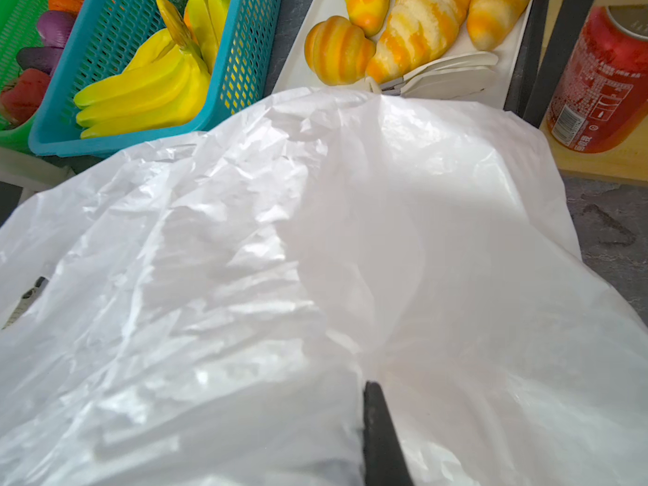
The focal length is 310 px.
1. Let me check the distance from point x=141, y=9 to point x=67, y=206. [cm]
Around 43.4 centimetres
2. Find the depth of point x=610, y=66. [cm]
Around 16.2 centimetres
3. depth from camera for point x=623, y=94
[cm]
Around 17.1 centimetres
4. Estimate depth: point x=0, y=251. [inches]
Around 7.6 inches
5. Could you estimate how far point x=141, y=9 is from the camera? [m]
Around 0.482 metres
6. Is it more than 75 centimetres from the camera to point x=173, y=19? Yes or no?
No
